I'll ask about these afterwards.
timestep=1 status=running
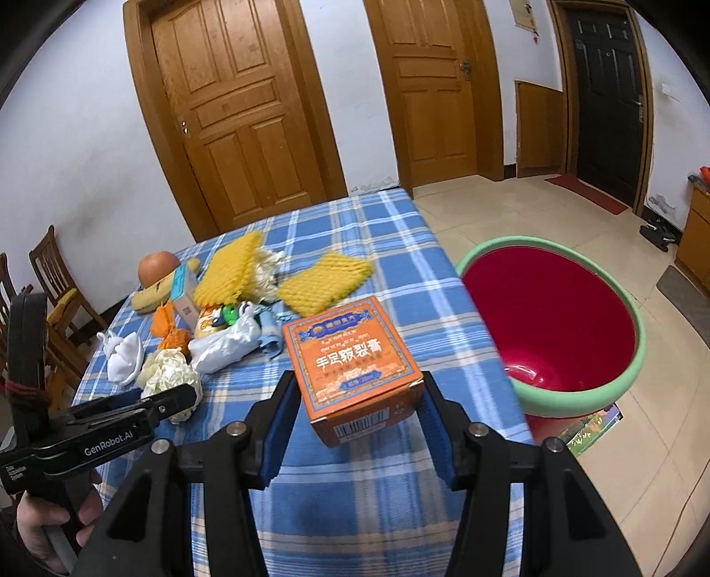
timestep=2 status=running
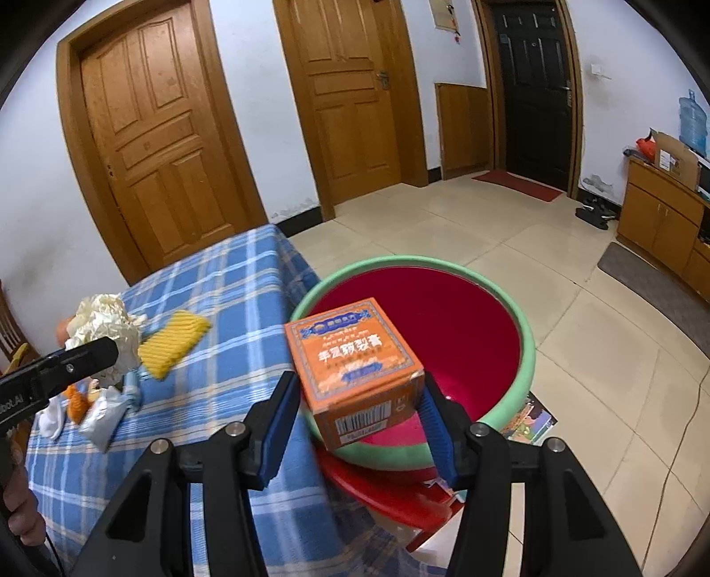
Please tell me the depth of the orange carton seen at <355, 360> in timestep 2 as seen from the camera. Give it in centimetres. 10.1 cm
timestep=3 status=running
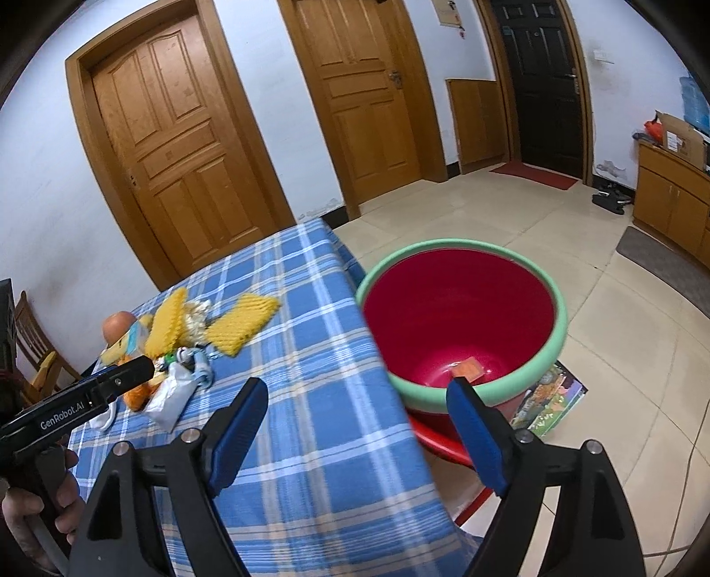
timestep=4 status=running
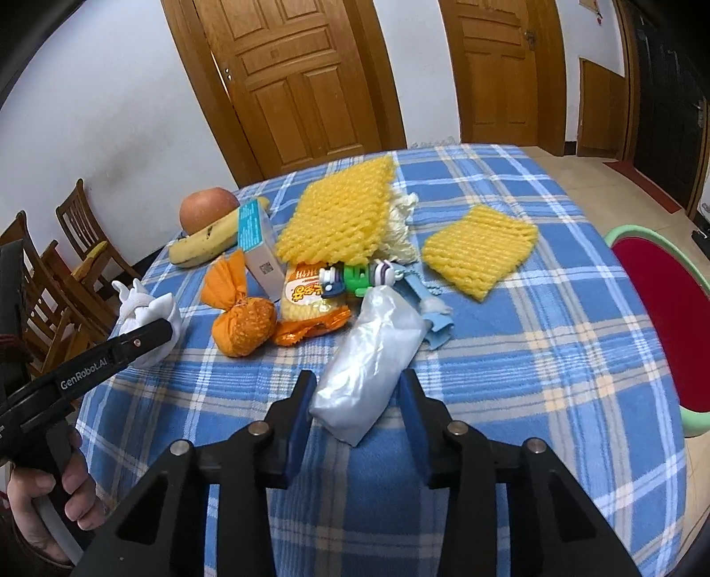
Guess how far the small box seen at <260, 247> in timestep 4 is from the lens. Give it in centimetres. 16.7 cm
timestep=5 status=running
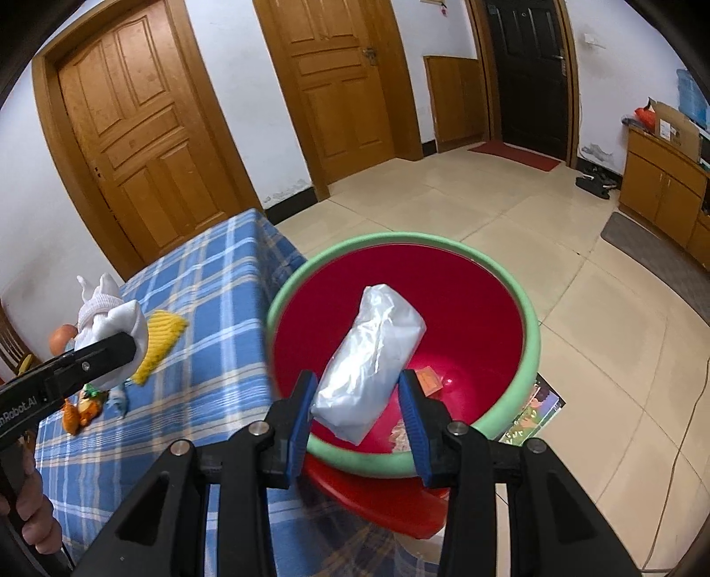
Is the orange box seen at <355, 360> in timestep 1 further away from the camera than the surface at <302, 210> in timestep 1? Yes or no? no
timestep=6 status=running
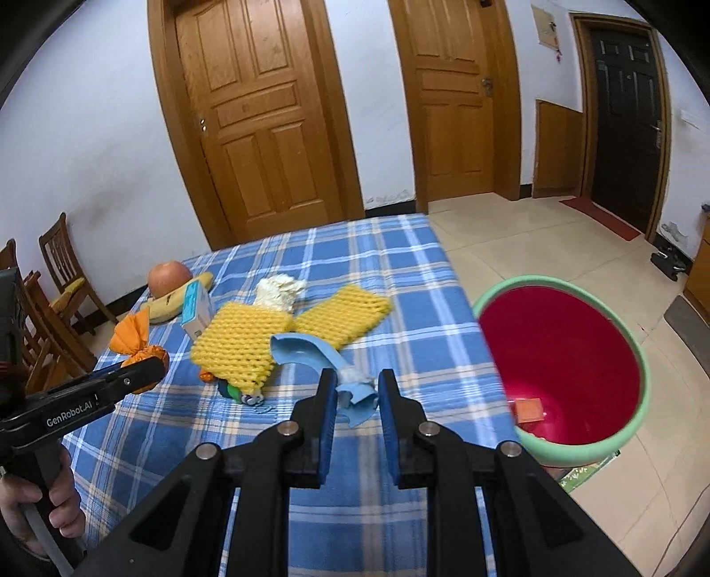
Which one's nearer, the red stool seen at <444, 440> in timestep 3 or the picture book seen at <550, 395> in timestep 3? the red stool
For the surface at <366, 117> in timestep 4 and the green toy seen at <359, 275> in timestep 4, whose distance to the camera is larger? the surface at <366, 117> in timestep 4
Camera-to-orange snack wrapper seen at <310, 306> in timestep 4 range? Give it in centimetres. 16.2 cm
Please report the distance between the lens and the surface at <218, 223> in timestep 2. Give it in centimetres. 159.9 cm
